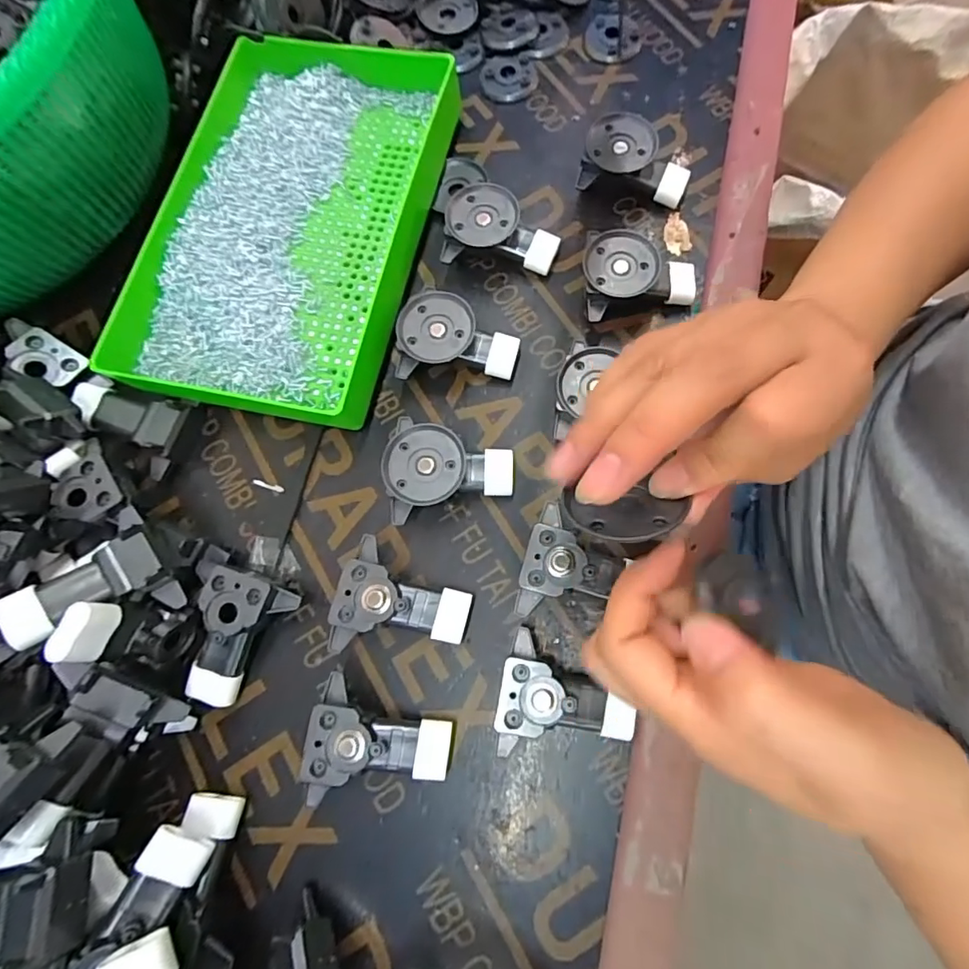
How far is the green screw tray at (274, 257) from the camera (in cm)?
32.2
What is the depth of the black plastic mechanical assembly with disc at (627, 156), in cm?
32.9
